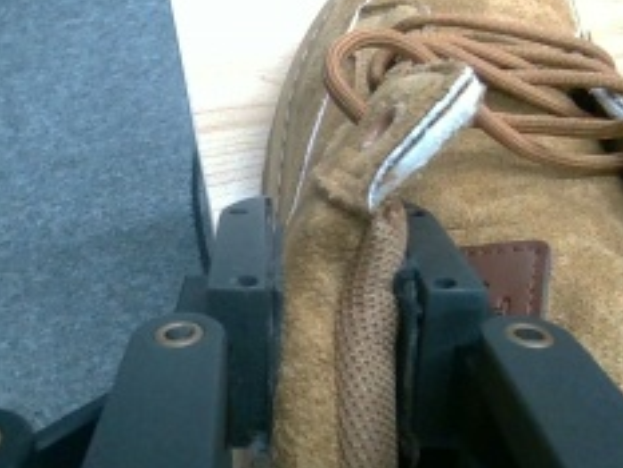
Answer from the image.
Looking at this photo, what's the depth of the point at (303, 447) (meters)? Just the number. 0.081
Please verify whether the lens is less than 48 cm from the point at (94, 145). no
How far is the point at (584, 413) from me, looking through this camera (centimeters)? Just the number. 6.2
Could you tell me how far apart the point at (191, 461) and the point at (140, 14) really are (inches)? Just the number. 41.7
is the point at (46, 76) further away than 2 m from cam no
